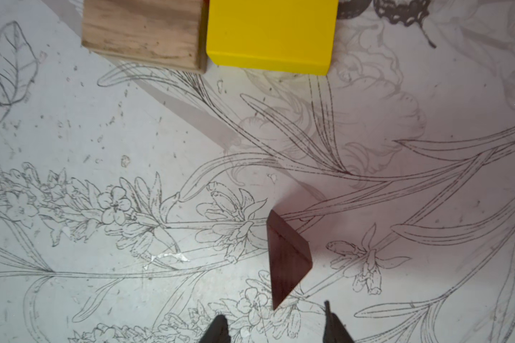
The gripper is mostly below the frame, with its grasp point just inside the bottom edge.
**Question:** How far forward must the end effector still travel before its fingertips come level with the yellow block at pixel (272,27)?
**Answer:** Around 72 millimeters to go.

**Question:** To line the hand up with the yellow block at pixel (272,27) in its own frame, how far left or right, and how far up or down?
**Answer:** Aligning the claw with the yellow block at pixel (272,27) in gripper coordinates takes 2 millimeters to the left and 102 millimeters up.

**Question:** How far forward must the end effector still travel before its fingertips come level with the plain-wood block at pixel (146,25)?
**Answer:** Around 77 millimeters to go.

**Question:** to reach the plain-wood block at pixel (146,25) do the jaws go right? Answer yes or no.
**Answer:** no

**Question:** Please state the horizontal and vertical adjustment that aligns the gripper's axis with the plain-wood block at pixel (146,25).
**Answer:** You'd move 64 millimeters to the left and 103 millimeters up.

